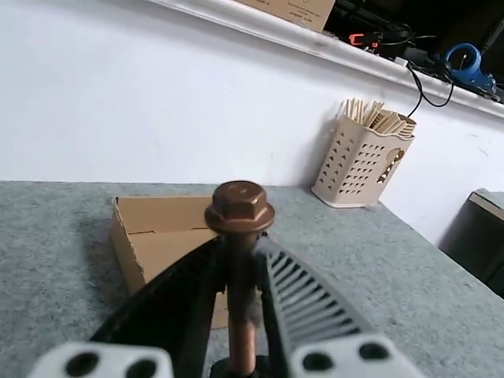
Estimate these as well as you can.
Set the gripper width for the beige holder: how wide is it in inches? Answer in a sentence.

That'd be about 5.2 inches.

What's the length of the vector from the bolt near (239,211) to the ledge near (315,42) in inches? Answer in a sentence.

That's roughly 17.6 inches.

